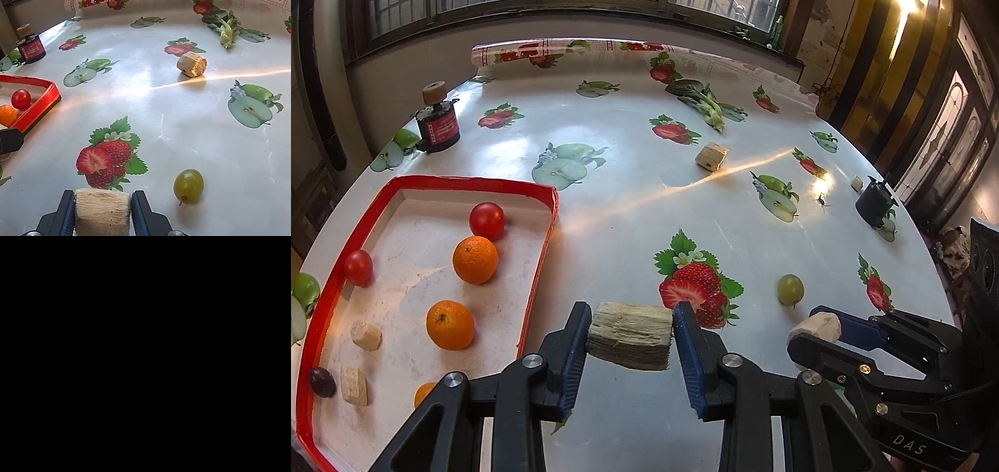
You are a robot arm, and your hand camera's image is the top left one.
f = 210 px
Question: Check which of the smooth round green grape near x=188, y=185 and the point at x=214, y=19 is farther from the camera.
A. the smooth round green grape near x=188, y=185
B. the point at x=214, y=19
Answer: B. the point at x=214, y=19

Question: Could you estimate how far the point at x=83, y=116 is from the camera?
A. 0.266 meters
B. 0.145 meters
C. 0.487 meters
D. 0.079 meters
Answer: A. 0.266 meters

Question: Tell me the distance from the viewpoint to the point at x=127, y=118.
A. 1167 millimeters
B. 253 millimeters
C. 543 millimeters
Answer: B. 253 millimeters

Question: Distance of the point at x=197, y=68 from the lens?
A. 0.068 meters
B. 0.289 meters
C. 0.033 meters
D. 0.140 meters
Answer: B. 0.289 meters

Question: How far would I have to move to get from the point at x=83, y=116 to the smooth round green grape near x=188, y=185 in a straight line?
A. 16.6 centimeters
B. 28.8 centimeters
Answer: A. 16.6 centimeters

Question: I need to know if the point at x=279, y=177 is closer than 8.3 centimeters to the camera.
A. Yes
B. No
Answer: B. No

